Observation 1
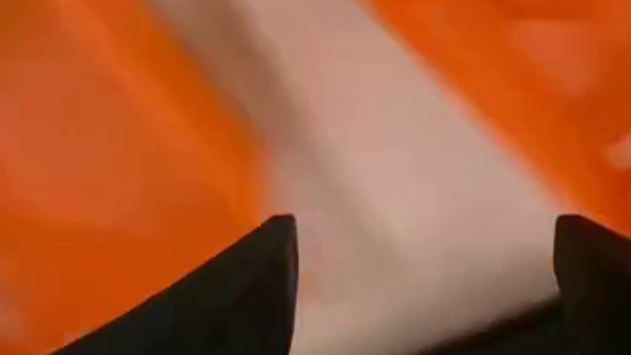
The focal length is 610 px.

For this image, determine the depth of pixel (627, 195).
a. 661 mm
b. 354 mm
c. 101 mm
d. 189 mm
d
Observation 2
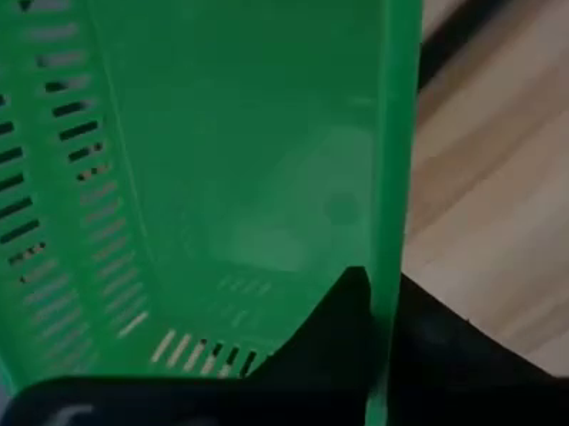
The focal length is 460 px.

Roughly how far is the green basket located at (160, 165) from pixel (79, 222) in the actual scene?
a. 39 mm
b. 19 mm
a
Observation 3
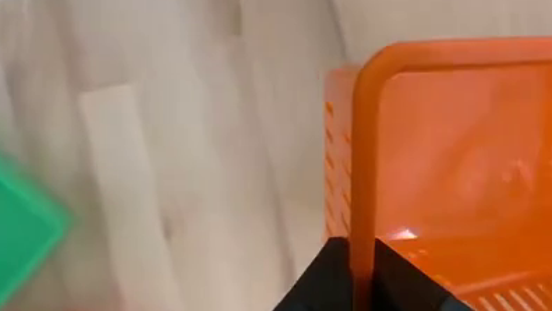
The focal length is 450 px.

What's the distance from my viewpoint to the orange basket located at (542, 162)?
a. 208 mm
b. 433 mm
a
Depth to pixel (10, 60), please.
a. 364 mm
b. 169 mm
a
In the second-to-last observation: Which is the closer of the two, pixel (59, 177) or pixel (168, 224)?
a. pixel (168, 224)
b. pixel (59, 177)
b
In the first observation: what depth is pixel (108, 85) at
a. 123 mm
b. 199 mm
b
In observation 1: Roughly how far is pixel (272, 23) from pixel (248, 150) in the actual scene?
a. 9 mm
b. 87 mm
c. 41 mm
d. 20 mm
c
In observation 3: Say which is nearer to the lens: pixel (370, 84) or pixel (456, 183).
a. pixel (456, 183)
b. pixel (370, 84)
b
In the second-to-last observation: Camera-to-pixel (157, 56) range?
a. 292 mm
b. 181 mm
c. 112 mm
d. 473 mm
b
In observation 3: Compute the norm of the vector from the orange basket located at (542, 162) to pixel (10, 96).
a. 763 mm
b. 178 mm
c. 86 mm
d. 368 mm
d
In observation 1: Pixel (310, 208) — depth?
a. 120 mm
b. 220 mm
b
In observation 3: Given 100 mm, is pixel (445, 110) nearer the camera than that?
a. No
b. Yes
a
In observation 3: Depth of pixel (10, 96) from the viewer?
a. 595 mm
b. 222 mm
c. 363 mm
c
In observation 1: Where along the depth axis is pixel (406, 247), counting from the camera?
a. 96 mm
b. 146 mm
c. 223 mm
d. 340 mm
c
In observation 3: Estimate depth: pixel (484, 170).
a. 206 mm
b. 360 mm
a
